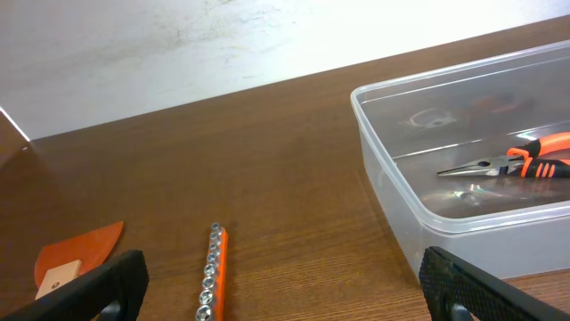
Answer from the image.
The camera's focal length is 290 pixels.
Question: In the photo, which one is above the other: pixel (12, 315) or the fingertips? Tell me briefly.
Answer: In the photo, the fingertips are above pixel (12, 315).

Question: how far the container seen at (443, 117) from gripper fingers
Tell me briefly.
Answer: I'd put it at 0.296 m.

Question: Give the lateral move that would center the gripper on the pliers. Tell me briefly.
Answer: Roughly 0.237 m to the right for the pliers.

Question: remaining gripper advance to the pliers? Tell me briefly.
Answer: Around 0.190 m to go.

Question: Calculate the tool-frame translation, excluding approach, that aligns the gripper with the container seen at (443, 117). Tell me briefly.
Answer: Move 0.175 m to the right and 0.024 m down.

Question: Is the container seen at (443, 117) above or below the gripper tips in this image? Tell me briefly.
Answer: In the image, the container seen at (443, 117) is above the gripper tips.

